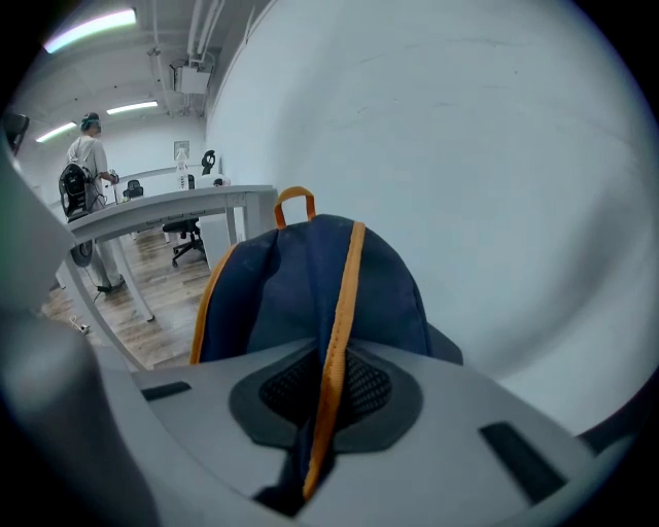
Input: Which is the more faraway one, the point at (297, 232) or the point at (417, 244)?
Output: point at (417, 244)
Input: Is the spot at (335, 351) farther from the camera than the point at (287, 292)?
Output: no
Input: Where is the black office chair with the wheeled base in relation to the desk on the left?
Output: The office chair is next to the desk, on its far side and partly hidden by it.
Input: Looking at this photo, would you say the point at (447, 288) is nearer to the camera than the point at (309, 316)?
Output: no
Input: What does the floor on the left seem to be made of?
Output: Wood or wood-look planks
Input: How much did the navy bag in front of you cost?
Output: I can't tell the navy bag's price from the photo.
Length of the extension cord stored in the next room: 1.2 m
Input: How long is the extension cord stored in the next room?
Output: The extension cord stored in the next room is 1.2 m long.
